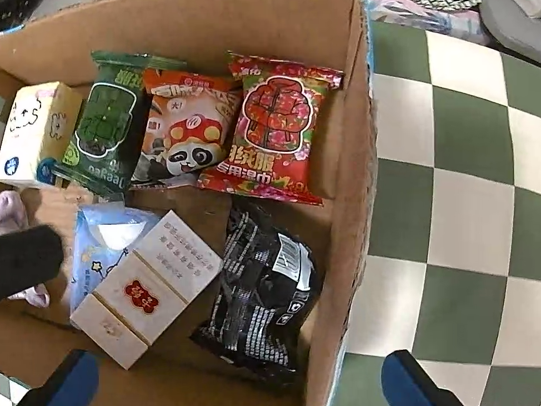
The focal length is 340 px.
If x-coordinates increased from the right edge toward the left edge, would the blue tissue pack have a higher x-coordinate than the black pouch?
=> Yes
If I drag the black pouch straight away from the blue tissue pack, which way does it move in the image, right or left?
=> Right
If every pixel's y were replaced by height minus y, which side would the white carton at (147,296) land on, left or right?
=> Left
